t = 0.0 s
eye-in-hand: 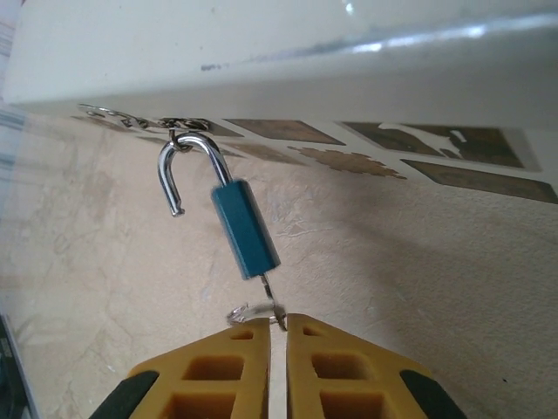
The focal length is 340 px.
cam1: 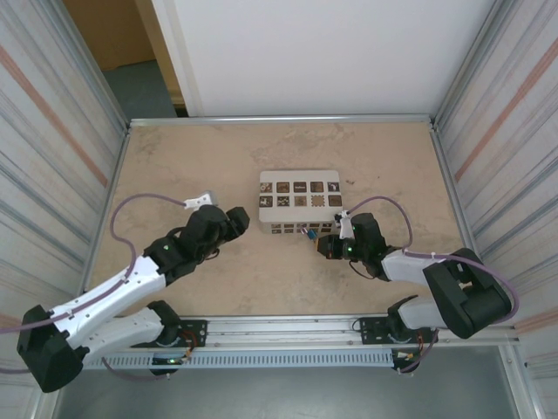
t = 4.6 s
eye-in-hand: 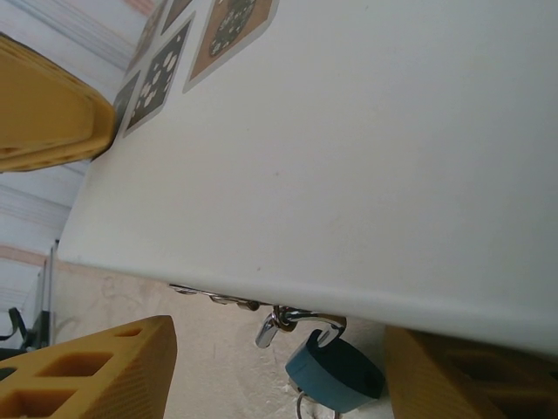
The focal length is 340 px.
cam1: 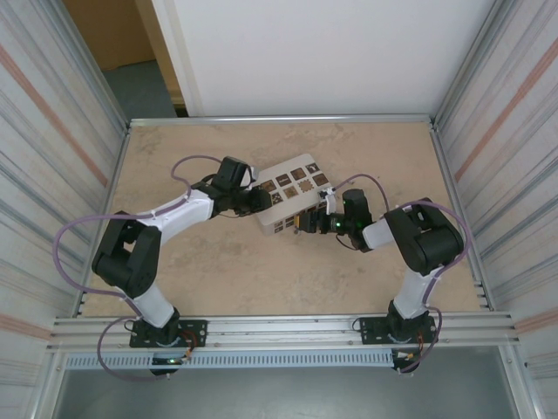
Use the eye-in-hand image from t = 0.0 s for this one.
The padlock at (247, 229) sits 3.1 centimeters from the gripper's fingertips.
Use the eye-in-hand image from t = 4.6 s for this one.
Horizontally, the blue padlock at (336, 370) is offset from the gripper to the right.
